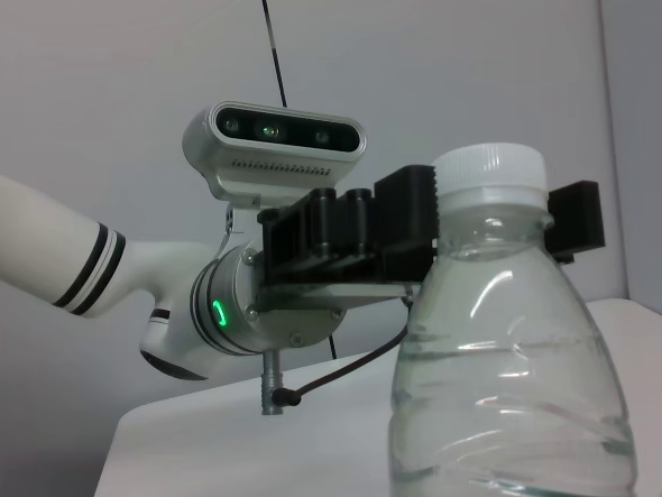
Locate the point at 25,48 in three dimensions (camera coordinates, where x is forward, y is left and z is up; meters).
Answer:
(0.691, 0.308, 0.201)

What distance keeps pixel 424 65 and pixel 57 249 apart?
0.478 metres

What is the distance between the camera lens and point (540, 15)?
0.739 meters

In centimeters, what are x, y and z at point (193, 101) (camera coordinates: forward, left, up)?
(72.3, 14.6, 15.6)

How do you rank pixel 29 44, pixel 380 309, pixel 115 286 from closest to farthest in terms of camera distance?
pixel 115 286, pixel 29 44, pixel 380 309

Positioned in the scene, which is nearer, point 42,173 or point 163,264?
point 163,264

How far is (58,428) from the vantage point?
77.5 centimetres

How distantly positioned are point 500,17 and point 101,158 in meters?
0.453

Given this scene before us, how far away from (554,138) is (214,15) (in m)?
0.397

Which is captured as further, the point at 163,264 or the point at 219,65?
the point at 219,65

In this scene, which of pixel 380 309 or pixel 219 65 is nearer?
pixel 219 65

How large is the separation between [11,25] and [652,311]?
0.743 meters

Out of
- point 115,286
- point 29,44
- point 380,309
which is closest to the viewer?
point 115,286

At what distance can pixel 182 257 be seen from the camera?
1.373 ft

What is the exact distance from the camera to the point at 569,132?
773 millimetres

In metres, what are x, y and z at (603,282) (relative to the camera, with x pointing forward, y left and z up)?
(0.819, -0.326, -0.040)

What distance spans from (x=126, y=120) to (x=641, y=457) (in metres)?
0.572

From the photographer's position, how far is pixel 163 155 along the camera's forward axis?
0.732 metres

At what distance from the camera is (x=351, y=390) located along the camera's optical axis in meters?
0.702

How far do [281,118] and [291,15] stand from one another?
0.463m

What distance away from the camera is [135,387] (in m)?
0.776

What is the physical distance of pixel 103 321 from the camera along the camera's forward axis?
753 mm

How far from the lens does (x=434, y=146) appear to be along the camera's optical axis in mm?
767
